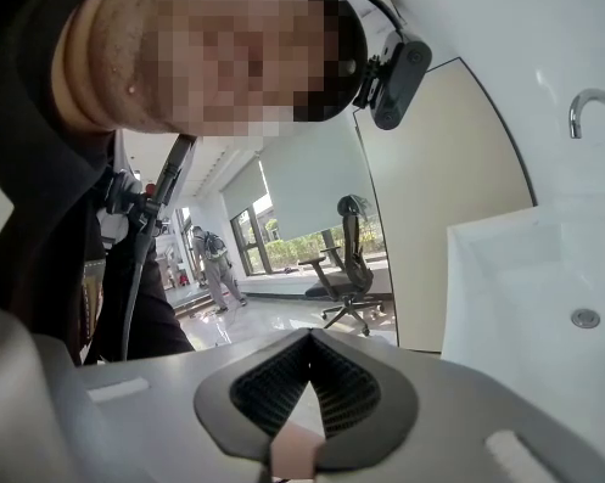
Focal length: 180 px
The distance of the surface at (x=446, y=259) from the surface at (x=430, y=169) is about 0.56 m.
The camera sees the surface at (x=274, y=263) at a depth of 3.81 m.
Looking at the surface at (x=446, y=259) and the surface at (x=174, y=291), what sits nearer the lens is the surface at (x=446, y=259).
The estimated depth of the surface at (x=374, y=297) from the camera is 2.11 m.
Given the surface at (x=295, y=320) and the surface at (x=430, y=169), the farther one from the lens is the surface at (x=295, y=320).
